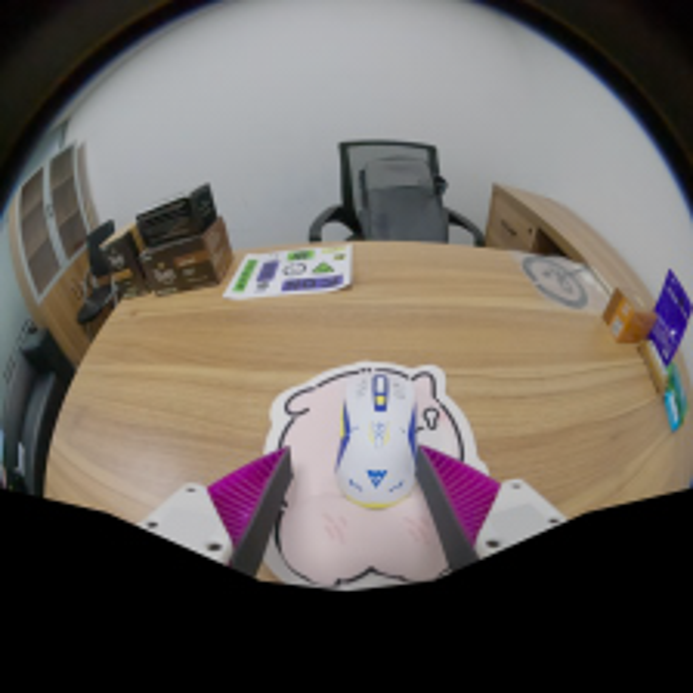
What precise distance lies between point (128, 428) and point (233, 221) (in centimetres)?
164.3

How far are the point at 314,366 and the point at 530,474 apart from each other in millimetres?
254

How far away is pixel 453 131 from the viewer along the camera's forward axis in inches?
41.50

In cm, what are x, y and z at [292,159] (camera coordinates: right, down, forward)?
(-31.1, -105.9, 124.7)

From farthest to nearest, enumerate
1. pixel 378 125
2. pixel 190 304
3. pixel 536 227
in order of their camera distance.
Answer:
pixel 378 125 > pixel 536 227 > pixel 190 304

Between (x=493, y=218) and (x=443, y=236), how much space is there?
0.408 m

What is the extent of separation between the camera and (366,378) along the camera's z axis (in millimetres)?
247

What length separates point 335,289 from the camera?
0.384 m

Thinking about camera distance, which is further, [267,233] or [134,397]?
[267,233]

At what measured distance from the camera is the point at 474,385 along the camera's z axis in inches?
10.37

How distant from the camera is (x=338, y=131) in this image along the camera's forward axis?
1.124m

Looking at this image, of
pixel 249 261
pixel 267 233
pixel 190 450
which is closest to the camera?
pixel 190 450

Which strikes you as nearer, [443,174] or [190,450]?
[190,450]

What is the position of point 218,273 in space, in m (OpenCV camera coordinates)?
(-0.218, -0.122, 0.411)

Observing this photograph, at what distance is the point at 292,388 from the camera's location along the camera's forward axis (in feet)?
0.893

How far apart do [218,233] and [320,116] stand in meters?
1.231

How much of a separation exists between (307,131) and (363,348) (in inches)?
57.02

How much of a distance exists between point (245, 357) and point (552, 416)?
361 mm

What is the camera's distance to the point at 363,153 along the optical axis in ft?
3.083

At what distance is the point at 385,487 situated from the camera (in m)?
0.178

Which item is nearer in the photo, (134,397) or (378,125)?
(134,397)

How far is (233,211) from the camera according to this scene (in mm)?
1474

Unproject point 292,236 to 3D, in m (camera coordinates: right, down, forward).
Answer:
(-0.351, -0.701, 1.621)
